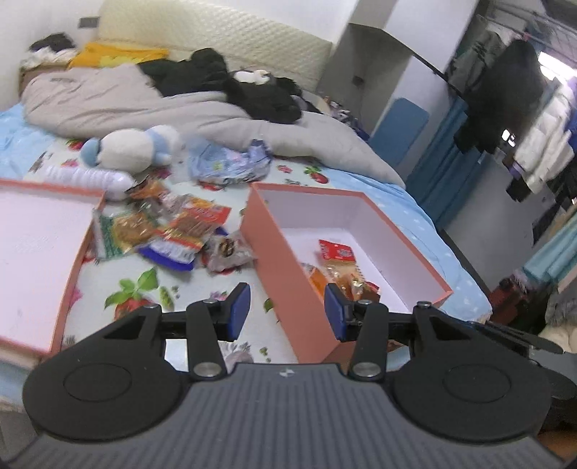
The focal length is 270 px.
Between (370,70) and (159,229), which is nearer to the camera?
(159,229)

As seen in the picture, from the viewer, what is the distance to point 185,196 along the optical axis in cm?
54.7

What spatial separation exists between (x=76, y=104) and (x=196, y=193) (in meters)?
0.604

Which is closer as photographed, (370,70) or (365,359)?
(365,359)

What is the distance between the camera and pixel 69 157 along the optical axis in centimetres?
52.4

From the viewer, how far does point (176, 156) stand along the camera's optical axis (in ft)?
2.043

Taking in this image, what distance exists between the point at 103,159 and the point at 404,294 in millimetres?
734

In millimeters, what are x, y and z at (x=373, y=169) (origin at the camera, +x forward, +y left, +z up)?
(1069, -351, 235)

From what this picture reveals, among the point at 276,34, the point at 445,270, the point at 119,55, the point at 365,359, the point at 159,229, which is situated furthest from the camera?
the point at 276,34

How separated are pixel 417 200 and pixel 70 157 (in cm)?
273.0

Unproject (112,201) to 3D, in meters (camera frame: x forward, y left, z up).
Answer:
(0.488, 0.376, 0.053)

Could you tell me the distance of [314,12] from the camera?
1.656 metres

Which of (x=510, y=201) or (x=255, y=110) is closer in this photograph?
(x=255, y=110)

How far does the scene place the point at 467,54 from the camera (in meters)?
1.153

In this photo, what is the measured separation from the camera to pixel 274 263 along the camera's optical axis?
1.440 feet

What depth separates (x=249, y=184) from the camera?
72.7 cm

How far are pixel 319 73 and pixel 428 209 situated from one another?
162.3 cm

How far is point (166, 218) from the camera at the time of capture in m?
0.483

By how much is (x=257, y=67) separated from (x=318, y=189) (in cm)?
167.2

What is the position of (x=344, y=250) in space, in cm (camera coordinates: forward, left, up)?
(62.3, -13.2, -5.5)

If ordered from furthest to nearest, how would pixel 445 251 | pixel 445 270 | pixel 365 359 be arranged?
pixel 445 251, pixel 445 270, pixel 365 359

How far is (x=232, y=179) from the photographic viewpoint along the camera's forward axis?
26.70 inches

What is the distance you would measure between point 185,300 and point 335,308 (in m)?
0.344
